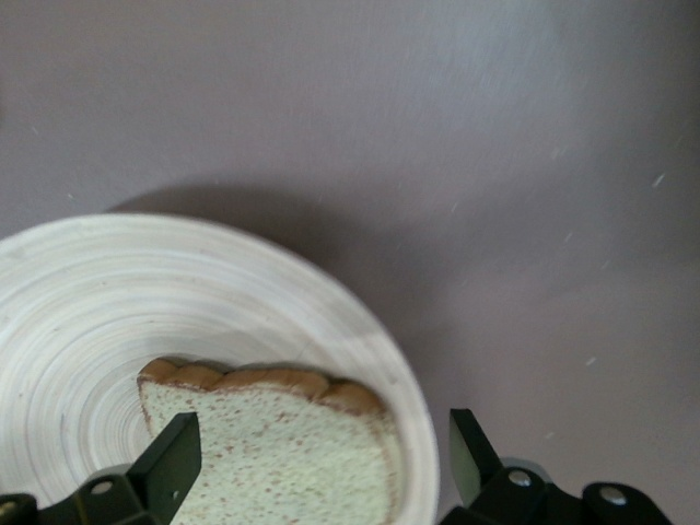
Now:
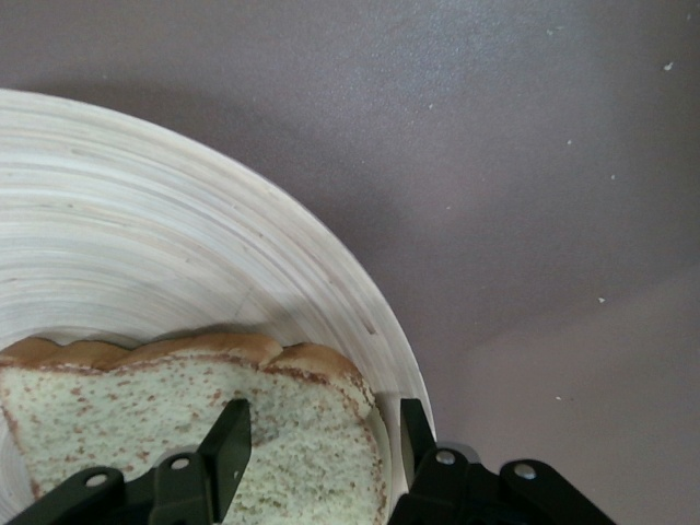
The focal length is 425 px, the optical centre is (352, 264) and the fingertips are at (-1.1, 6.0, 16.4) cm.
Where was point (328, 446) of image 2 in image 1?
[357, 458]
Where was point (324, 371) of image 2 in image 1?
[357, 407]
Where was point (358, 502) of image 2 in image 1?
[376, 499]
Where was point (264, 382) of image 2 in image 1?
[315, 410]
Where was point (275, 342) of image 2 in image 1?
[324, 380]
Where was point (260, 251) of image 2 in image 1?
[318, 319]
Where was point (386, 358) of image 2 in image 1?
[404, 399]
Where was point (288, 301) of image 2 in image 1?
[335, 352]
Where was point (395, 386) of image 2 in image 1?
[409, 419]
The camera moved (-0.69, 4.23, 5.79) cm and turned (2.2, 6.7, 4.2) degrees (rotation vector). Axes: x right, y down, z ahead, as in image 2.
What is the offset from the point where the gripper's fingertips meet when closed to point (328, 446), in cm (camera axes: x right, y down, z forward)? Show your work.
Same point in image 1: (357, 458)
Lens distortion: small
With the camera's turn undone = (357, 458) rotated by (-2.2, -6.7, -4.2) degrees = (322, 480)
Shift in y = 480 − 446 = 34 px
Pixels from centre = 480 − 264 = 216 px
Depth = (focal length × move down − pixels from centre × move ahead) ÷ shift = (425 × 4.23 − 216 × 5.79) ÷ 34 = (1797.75 − 1250.64) ÷ 34 = 547.11 ÷ 34 = 16.1 cm
Right of the camera = (x − centre x) × depth ÷ focal length = (328 − 352) × 16.1 ÷ 425 = -0.9 cm
Down from the camera = (y − centre y) × depth ÷ focal length = (446 − 264) × 16.1 ÷ 425 = 6.9 cm
From the fingertips = (right, down, depth) − fingertips = (-0.9, 6.9, 16.1) − (-1.1, 6.0, 16.4) = (0.2, 0.9, -0.3) cm
Would the fingertips close on that exact spot? yes
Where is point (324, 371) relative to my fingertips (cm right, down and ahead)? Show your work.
Same point in image 1: (357, 407)
Lens distortion: small
With the camera's turn undone = (357, 407) rotated by (-2.2, -6.7, -4.2) degrees = (318, 427)
Shift in y = 427 − 371 = 56 px
Pixels from centre = 427 − 264 = 163 px
Depth = (focal length × move down − pixels from centre × move ahead) ÷ shift = (425 × 4.23 − 163 × 5.79) ÷ 56 = (1797.75 − 943.77) ÷ 56 = 853.98 ÷ 56 = 15.2 cm
Right of the camera = (x − centre x) × depth ÷ focal length = (324 − 352) × 15.2 ÷ 425 = -1.0 cm
Down from the camera = (y − centre y) × depth ÷ focal length = (371 − 264) × 15.2 ÷ 425 = 3.8 cm
From the fingertips = (right, down, depth) − fingertips = (-1.0, 3.8, 15.2) − (-1.1, 6.0, 16.4) = (0.1, -2.2, -1.2) cm
Would the fingertips close on that exact spot? no
